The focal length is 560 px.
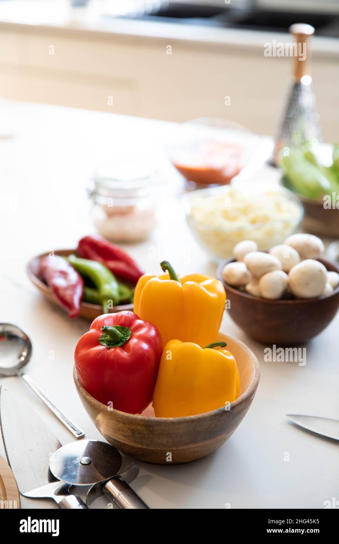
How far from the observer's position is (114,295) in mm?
1032

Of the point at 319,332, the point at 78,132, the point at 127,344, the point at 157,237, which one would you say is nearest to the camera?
the point at 127,344

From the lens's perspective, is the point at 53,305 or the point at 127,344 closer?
the point at 127,344

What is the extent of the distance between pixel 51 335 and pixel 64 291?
8 cm

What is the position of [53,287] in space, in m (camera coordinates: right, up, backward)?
(-0.21, -0.03, -1.04)

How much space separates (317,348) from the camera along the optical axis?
3.23 feet

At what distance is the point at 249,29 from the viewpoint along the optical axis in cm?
340

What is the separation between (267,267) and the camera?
35.6 inches

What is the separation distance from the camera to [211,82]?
3.27m

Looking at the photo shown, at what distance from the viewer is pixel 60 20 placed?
3541 mm

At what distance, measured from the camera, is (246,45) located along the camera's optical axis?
10.1ft

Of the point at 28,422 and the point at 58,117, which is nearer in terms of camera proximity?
the point at 28,422

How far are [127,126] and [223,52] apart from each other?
4.25ft

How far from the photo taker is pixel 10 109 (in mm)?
2279

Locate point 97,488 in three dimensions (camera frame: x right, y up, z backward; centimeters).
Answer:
(-9, -26, -68)

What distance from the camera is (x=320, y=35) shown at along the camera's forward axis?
11.0 feet

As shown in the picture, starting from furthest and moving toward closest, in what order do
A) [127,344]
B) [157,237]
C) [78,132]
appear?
1. [78,132]
2. [157,237]
3. [127,344]

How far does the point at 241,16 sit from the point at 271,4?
0.20m

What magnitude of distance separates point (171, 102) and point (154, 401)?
2.96 meters

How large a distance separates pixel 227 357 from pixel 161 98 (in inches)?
117

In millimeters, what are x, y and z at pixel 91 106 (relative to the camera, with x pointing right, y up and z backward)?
(-503, 1062, -3619)

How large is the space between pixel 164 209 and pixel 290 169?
0.36 m
